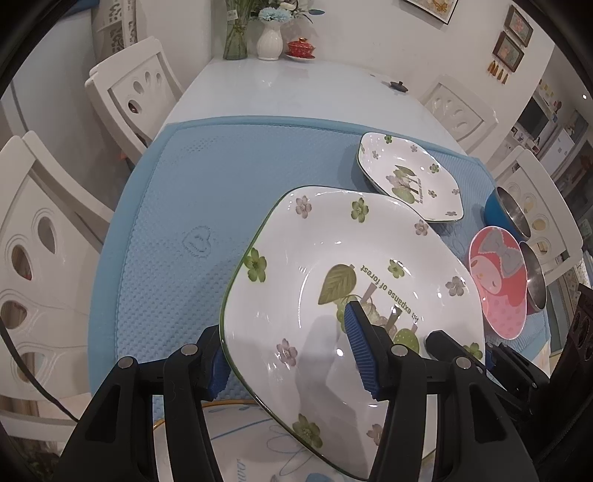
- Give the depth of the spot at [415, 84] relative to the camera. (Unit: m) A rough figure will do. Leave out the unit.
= 0.74
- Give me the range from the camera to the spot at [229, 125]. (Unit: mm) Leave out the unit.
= 308
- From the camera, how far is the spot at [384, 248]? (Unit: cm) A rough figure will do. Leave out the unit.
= 17
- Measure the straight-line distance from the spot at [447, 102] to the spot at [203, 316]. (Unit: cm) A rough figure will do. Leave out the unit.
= 102
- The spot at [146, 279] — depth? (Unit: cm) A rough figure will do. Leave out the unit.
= 18
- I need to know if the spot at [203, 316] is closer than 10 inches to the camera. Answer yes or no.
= Yes.
